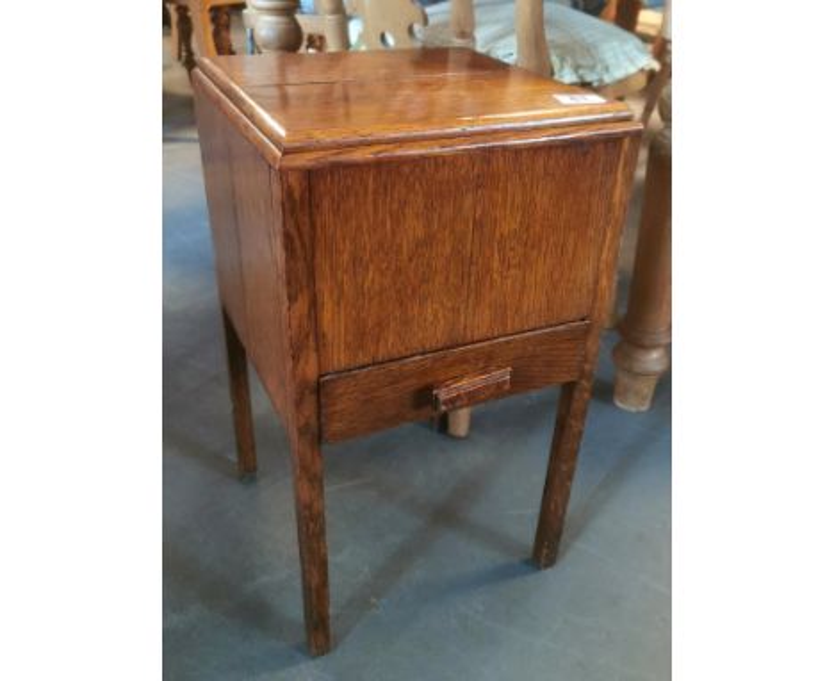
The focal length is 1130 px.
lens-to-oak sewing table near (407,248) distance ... 1.12 metres
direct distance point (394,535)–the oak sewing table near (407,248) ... 0.58 metres
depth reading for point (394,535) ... 1.57 metres
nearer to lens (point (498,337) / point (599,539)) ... point (498,337)
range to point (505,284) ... 1.19 metres
